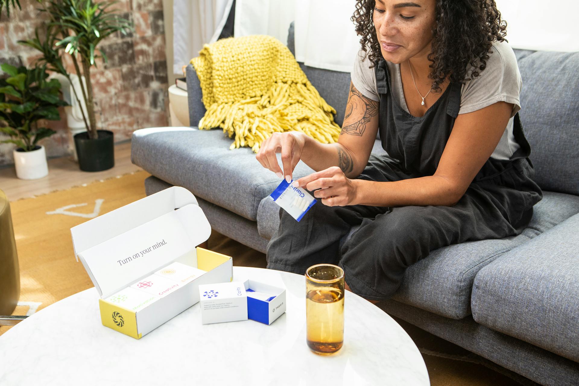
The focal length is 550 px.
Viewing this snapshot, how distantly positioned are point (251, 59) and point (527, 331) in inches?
58.9

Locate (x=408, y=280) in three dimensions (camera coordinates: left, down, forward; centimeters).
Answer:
(-27, 20, 123)

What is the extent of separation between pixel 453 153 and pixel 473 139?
54mm

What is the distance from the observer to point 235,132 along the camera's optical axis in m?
2.07

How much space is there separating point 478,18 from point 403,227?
1.64 feet

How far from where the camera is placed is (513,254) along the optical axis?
1.20 m

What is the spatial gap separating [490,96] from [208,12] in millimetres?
2212

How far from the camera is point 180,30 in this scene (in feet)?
11.1

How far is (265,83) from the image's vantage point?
87.9 inches

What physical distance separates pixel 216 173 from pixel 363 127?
1.85ft

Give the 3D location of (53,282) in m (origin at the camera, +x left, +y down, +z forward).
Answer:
(0.81, 0.31, 1.87)

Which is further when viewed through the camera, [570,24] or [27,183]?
[27,183]

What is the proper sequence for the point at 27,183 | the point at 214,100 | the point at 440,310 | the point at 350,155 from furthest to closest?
the point at 27,183 → the point at 214,100 → the point at 350,155 → the point at 440,310

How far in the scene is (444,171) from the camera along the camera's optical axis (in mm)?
1284

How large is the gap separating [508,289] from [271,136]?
609mm

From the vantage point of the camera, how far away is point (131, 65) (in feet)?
11.5

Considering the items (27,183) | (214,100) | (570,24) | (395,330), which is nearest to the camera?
(395,330)

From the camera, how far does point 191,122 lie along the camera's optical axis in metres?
2.34

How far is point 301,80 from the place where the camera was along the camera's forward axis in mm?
2246

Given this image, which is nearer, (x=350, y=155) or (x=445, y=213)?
(x=445, y=213)

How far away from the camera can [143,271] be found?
101cm

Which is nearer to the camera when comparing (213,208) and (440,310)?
(440,310)

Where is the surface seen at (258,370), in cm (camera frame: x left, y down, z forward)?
(5, 26, 82)
